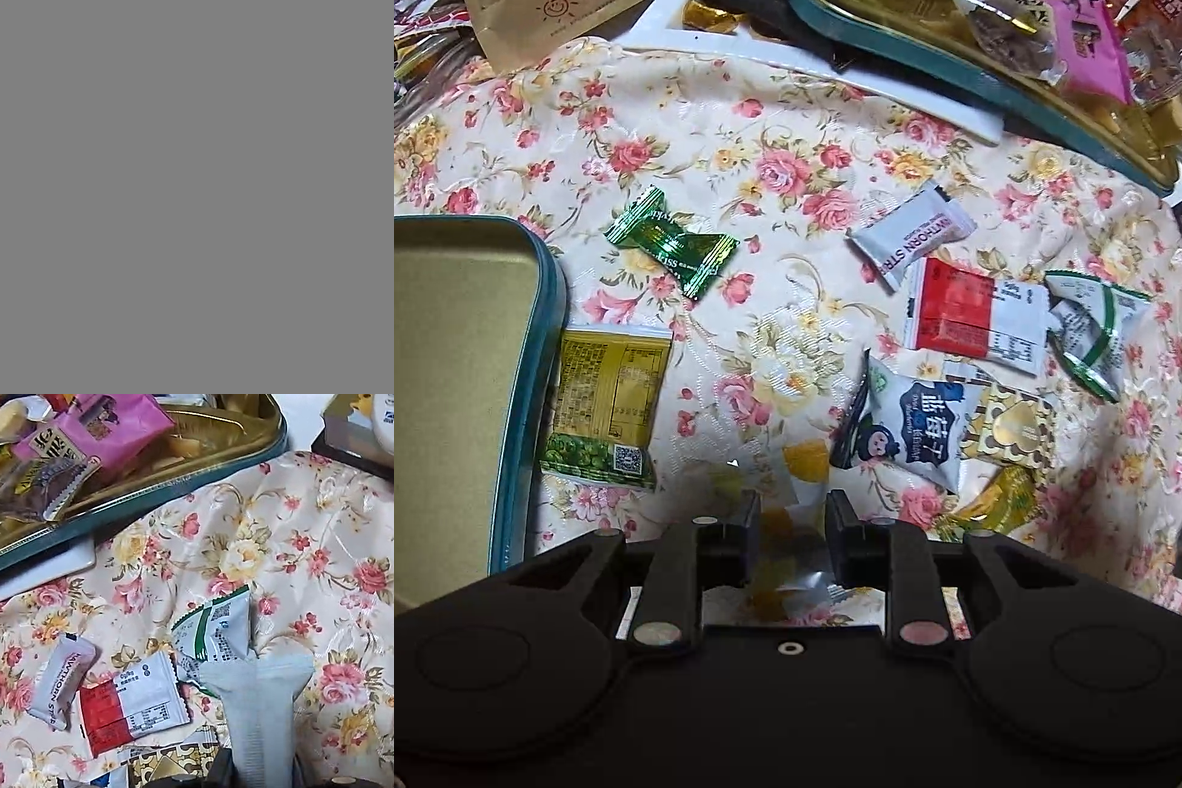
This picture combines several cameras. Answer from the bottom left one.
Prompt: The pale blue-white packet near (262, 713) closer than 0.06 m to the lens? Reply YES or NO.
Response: NO

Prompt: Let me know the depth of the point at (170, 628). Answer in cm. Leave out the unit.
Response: 29.5

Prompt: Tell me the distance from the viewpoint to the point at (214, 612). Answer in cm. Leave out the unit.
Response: 26.2

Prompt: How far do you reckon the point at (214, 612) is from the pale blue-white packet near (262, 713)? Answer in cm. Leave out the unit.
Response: 13.9

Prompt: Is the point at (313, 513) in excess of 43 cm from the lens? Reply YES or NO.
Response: NO

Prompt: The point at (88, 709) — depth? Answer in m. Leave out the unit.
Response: 0.278

